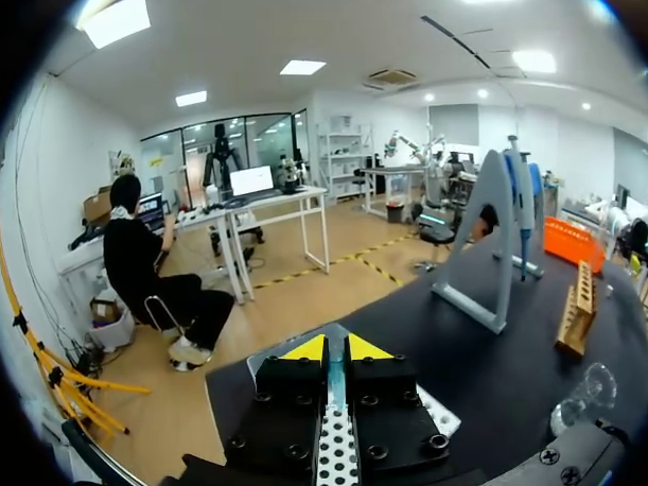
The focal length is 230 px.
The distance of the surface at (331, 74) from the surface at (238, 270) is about 368 centimeters.
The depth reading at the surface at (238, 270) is 209 centimeters.
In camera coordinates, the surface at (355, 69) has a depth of 303 centimeters.
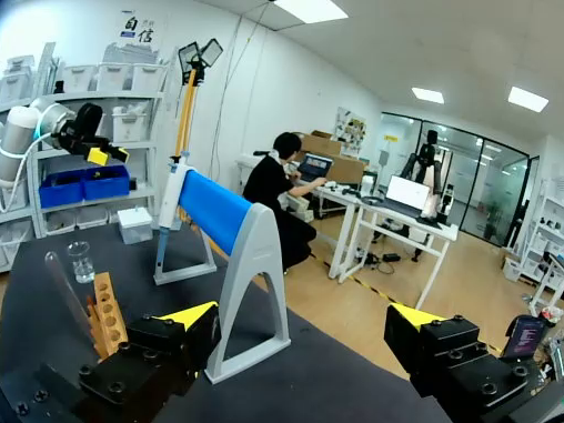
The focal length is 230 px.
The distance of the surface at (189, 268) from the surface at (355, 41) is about 334 centimeters.
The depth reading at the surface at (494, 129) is 336 centimeters.
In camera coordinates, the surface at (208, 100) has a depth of 237 centimeters.
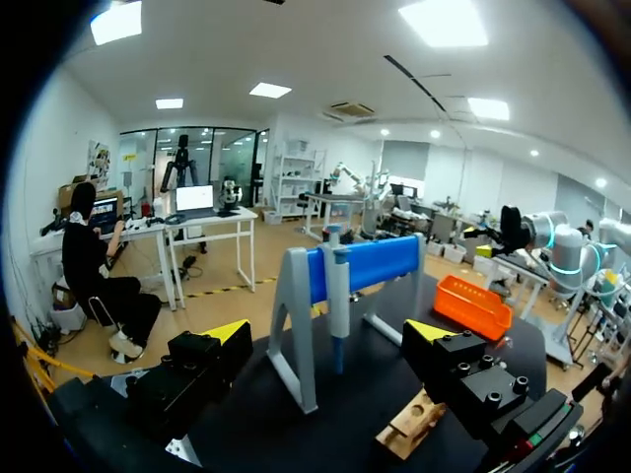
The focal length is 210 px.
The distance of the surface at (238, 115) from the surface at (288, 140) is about 169 centimeters.
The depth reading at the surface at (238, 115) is 428 centimeters.
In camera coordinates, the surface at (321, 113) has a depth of 410 centimeters.
